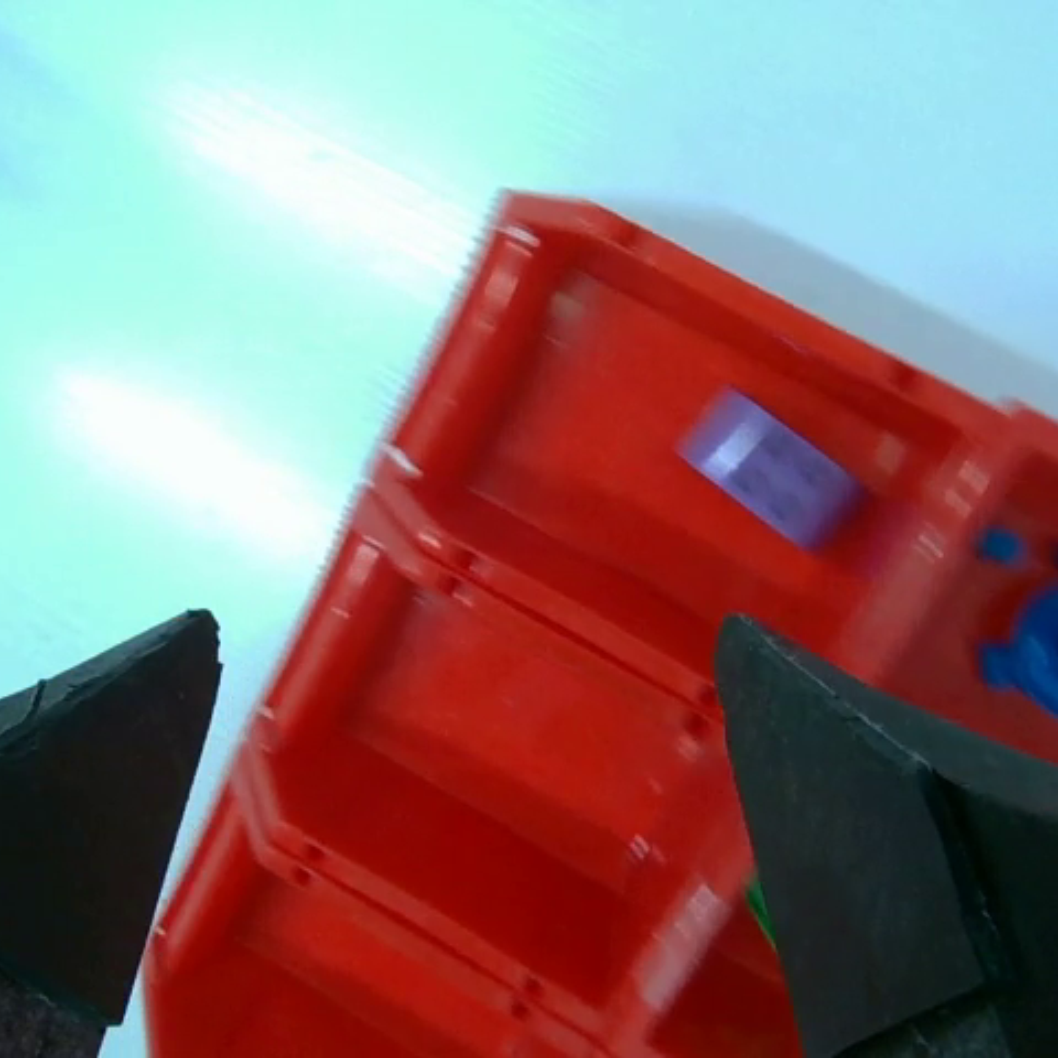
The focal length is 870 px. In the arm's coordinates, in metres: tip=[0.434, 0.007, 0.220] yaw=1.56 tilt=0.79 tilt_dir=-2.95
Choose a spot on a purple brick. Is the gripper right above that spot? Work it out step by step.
Purple brick: at (781, 479)
Going straight down, the gripper lands at: (586, 518)
Gap right in the picture ≈ 0.072 m
Gap up in the picture ≈ 0.018 m
Picture right, in the arm's axes = (cos(yaw), sin(yaw)) = (cos(1.56), sin(1.56)) = (0.011, 1.000)
Picture up, in the arm's axes = (-sin(yaw), cos(yaw)) = (-1.000, 0.011)
Move = gap right * picture right + gap up * picture up = 0.072 * (0.011, 1.000) + 0.018 * (-1.000, 0.011) = (-0.017, 0.072) m
Target = tip + move = (0.434, 0.007) + (-0.017, 0.072) = (0.417, 0.079) m
Length of the move = sqrt((-0.017)^2 + 0.072^2) = 0.074 m
Lined up (within 0.02 m)? 0.074 >= 0.02, so no
